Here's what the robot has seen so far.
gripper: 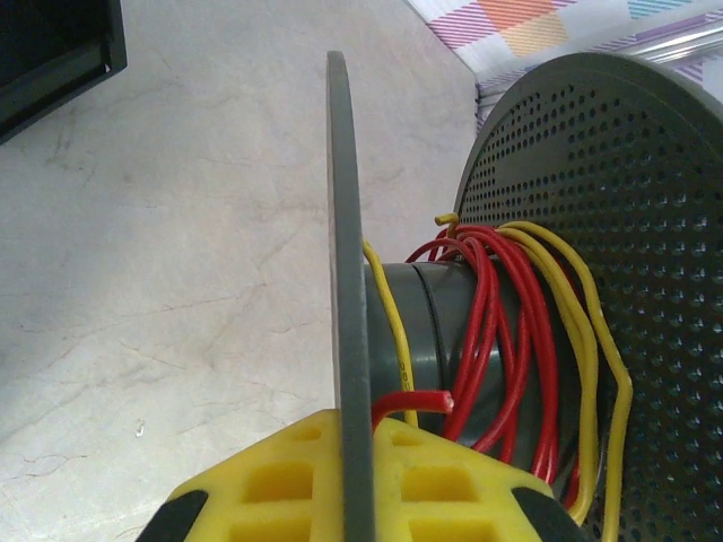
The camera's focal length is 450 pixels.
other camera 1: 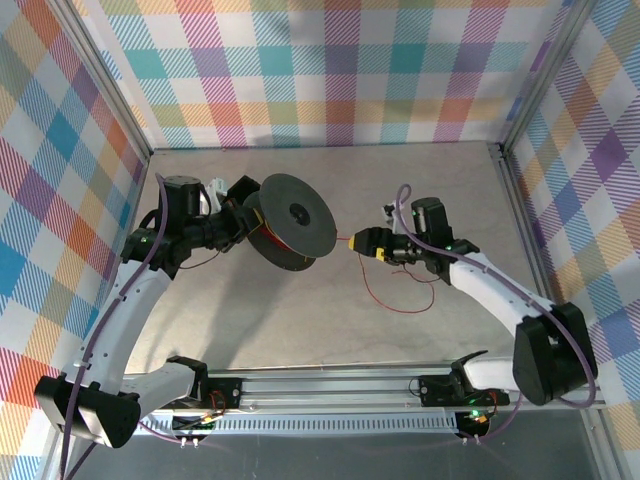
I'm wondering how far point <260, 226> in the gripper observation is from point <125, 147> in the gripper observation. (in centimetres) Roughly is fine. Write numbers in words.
Thirteen centimetres.
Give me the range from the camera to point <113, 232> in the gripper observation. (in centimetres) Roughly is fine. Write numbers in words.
Thirty-one centimetres.
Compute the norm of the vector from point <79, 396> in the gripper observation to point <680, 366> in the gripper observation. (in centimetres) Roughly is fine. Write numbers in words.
Thirty-three centimetres.
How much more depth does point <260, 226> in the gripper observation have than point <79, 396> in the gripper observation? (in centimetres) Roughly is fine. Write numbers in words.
Thirteen centimetres.
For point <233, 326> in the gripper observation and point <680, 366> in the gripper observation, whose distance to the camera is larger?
Point <233, 326> in the gripper observation.
